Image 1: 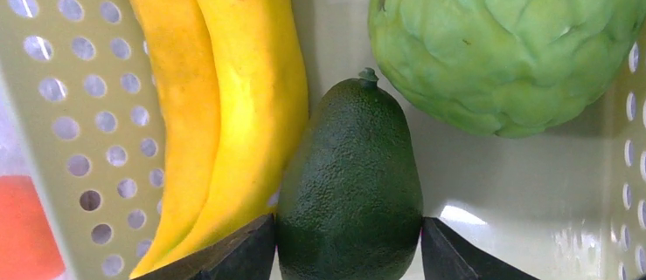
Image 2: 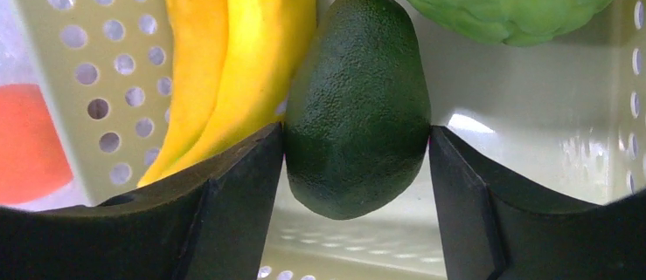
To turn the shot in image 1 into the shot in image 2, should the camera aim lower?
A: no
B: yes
B
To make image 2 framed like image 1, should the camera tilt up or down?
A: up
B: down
A
